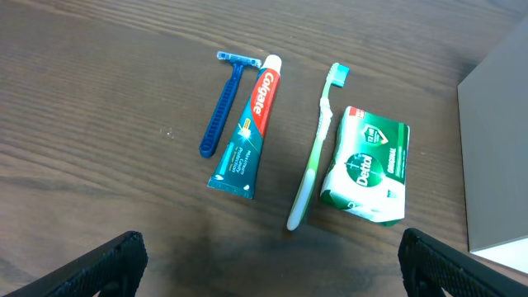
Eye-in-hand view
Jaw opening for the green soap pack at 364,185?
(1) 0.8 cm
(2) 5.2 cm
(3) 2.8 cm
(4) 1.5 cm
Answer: (2)
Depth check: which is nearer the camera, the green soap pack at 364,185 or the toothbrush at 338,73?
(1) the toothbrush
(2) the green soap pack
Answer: (2)
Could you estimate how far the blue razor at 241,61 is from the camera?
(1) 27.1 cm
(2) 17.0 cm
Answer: (1)
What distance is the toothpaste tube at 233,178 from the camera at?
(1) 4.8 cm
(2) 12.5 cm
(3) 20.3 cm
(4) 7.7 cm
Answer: (3)
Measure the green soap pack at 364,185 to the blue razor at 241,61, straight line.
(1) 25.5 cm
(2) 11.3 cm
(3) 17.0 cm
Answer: (3)
